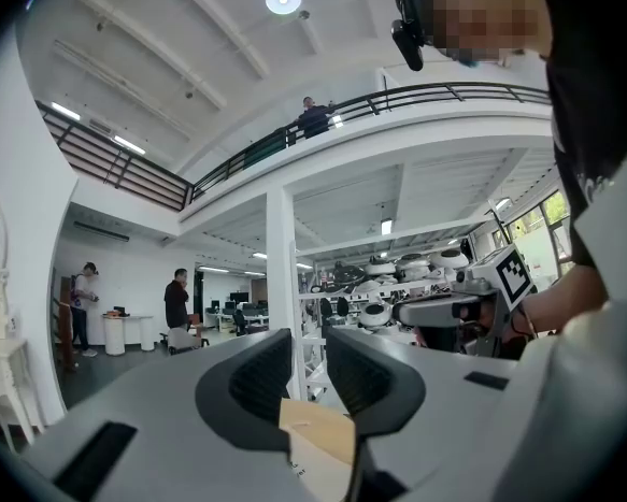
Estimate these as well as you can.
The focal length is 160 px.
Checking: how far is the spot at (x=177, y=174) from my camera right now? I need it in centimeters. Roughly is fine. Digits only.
382
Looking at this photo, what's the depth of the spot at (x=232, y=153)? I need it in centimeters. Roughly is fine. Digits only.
477
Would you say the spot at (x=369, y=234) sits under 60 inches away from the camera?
No.
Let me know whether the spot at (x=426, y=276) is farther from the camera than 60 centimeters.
Yes.
